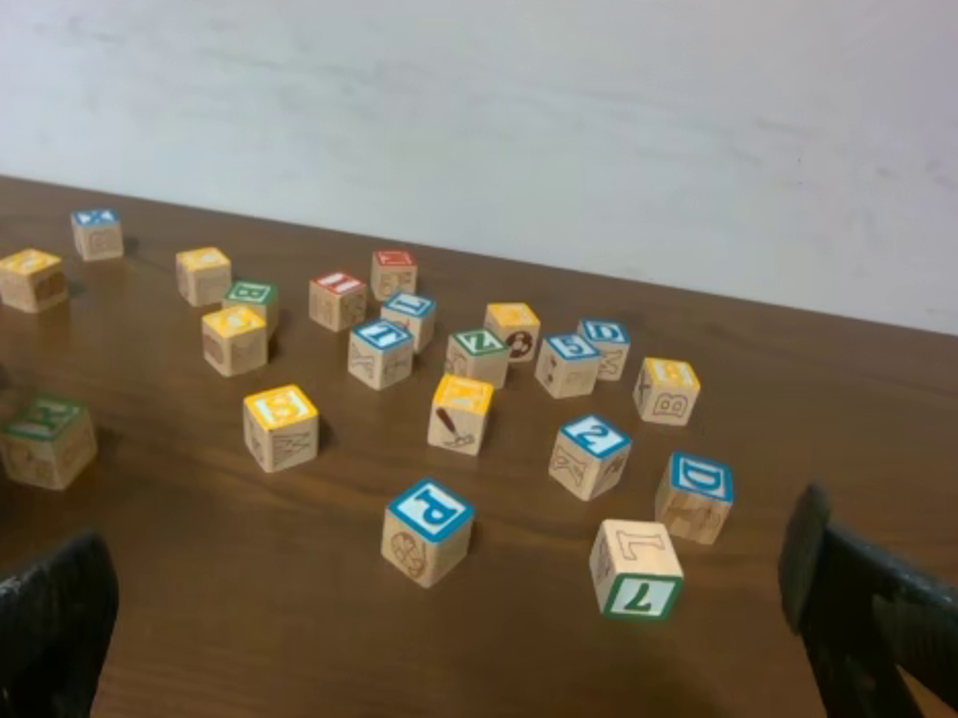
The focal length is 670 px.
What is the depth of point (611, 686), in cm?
27.0
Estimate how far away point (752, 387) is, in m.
0.486
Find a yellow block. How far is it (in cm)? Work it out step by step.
Pixel: (279, 408)
Endpoints: (253, 415), (306, 399)
Span in pixels = √((306 − 253)² + (415 − 399)²) = 55 px
Actual span ≈ 2.8 cm
Distance from the camera = focal length × actual span / span in pixels = 670 × 2.8 / 55 = 34.1 cm
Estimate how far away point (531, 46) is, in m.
0.535
